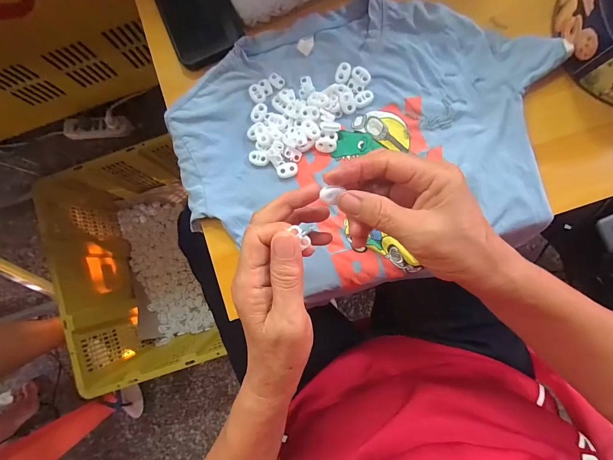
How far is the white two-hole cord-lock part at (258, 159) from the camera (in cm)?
33.7
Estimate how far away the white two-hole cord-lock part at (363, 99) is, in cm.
33.5
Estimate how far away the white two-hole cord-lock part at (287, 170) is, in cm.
33.4
